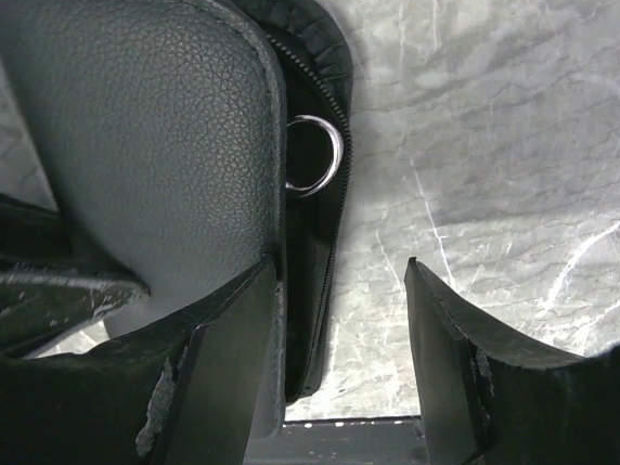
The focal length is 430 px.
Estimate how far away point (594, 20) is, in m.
0.117
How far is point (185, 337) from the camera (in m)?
0.081
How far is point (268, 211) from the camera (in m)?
0.138
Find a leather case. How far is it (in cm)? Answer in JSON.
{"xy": [159, 80], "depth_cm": 12.0}
